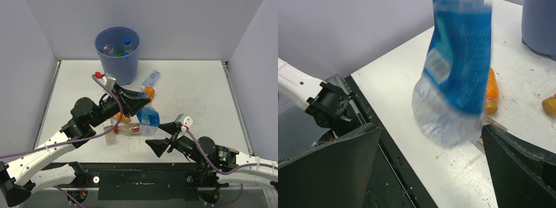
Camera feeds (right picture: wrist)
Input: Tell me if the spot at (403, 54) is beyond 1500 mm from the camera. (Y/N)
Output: N.
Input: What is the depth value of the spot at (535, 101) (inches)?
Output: That's 17.2 in.
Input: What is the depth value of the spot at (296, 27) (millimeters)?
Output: Its depth is about 597 mm.
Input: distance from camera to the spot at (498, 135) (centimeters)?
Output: 11.2 cm from the camera.
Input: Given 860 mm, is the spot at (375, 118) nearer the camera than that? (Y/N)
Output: Y.
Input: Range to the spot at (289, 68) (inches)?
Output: The spot at (289, 68) sits about 16.5 in away.
